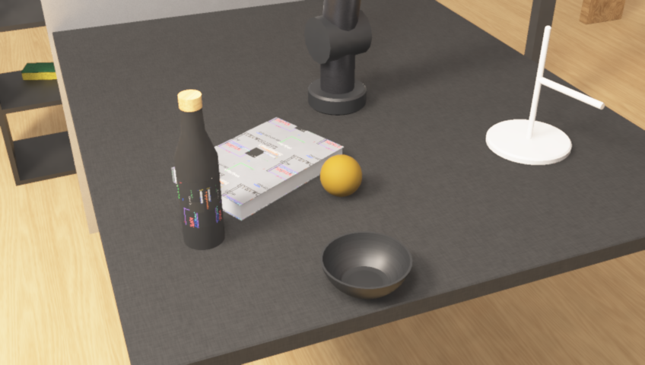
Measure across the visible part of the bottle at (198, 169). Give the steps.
Actual size: about 5.8 cm
Endpoints: (175, 172), (218, 167)
Size in the image = sqrt((218 - 175)^2 + (172 - 167)^2) = 43 px
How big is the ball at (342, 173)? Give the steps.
Actual size: about 6.4 cm
Endpoints: (326, 190), (355, 161)
Size in the image = sqrt((355 - 326)^2 + (190 - 161)^2) = 41 px
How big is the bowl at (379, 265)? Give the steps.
Actual size: about 11.9 cm
Endpoints: (322, 265), (411, 265)
Size in the image = 411 - 322 = 89 px
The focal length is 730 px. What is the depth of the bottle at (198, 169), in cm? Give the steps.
Depth = focal length * actual size / size in the image = 730 * 5.8 / 43 = 98.5 cm
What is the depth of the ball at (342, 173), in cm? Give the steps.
Depth = focal length * actual size / size in the image = 730 * 6.4 / 41 = 114.0 cm
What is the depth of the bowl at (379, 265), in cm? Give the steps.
Depth = focal length * actual size / size in the image = 730 * 11.9 / 89 = 97.6 cm
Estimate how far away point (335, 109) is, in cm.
139.6
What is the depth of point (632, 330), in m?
1.77
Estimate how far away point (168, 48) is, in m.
1.69
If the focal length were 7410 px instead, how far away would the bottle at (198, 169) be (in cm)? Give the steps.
Depth = focal length * actual size / size in the image = 7410 * 5.8 / 43 = 999.5 cm
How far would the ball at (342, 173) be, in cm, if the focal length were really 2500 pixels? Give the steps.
Depth = focal length * actual size / size in the image = 2500 * 6.4 / 41 = 390.2 cm
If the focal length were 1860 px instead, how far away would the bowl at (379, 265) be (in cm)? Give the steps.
Depth = focal length * actual size / size in the image = 1860 * 11.9 / 89 = 248.7 cm
